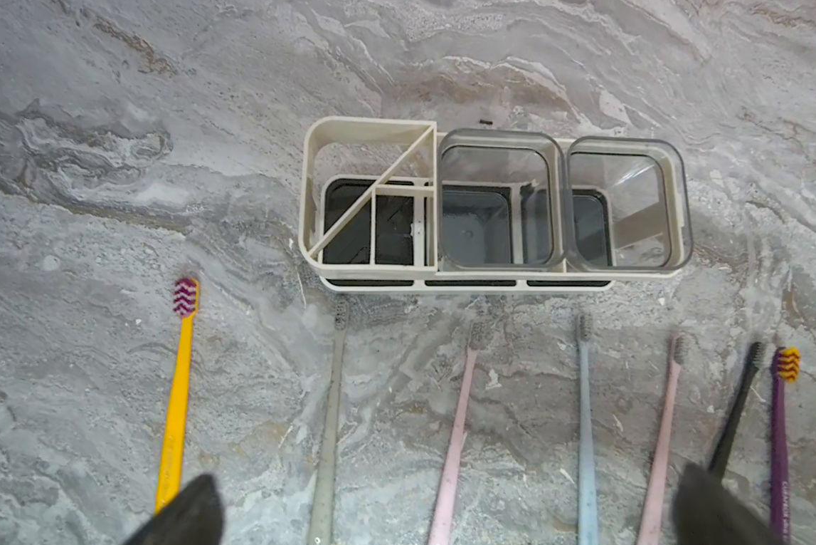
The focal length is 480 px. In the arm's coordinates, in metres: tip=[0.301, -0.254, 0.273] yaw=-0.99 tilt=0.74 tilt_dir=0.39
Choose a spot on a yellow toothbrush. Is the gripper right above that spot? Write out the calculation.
Yellow toothbrush: pixel (187, 288)
Going straight down, the gripper lands at: (386, 388)
Gap right in the picture ≈ -0.138 m
Gap up in the picture ≈ 0.063 m
Picture right, in the arm's axes = (cos(yaw), sin(yaw)) = (cos(-0.99), sin(-0.99)) = (0.549, -0.836)
Picture up, in the arm's axes = (-sin(yaw), cos(yaw)) = (0.836, 0.549)
Move = gap right × picture right + gap up × picture up = -0.138 × (0.549, -0.836) + 0.063 × (0.836, 0.549) = (-0.023, 0.150) m
Target = tip + move = (0.301, -0.254) + (-0.023, 0.150) = (0.278, -0.104) m
Length of the move = √((-0.023)² + 0.150²) = 0.152 m
Lined up (within 0.02 m)? 0.152 ≥ 0.02, so no
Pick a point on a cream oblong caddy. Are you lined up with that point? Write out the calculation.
Cream oblong caddy: pixel (557, 211)
Going straight down, the gripper lands at: (386, 388)
Gap right in the picture ≈ 0.091 m
Gap up in the picture ≈ 0.097 m
Picture right, in the arm's axes = (cos(yaw), sin(yaw)) = (cos(-0.99), sin(-0.99)) = (0.549, -0.836)
Picture up, in the arm's axes = (-sin(yaw), cos(yaw)) = (0.836, 0.549)
Move = gap right × picture right + gap up × picture up = 0.091 × (0.549, -0.836) + 0.097 × (0.836, 0.549) = (0.131, -0.023) m
Target = tip + move = (0.301, -0.254) + (0.131, -0.023) = (0.432, -0.277) m
Length of the move = √(0.131² + (-0.023)²) = 0.133 m
Lined up (within 0.02 m)? 0.133 ≥ 0.02, so no
